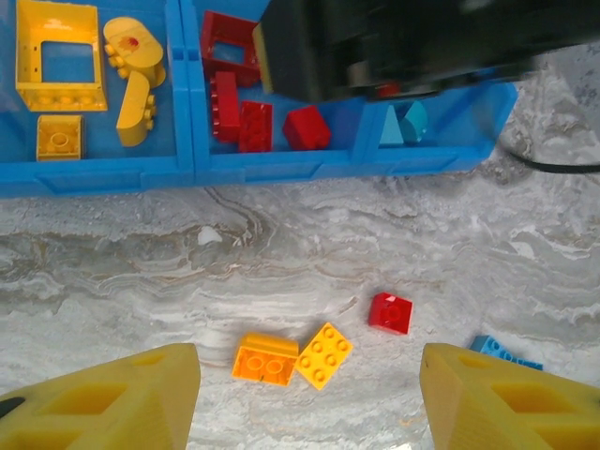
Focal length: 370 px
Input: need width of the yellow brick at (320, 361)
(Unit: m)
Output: 0.031
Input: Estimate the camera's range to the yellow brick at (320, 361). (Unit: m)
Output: 0.310
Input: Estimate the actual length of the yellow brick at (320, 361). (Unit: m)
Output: 0.046
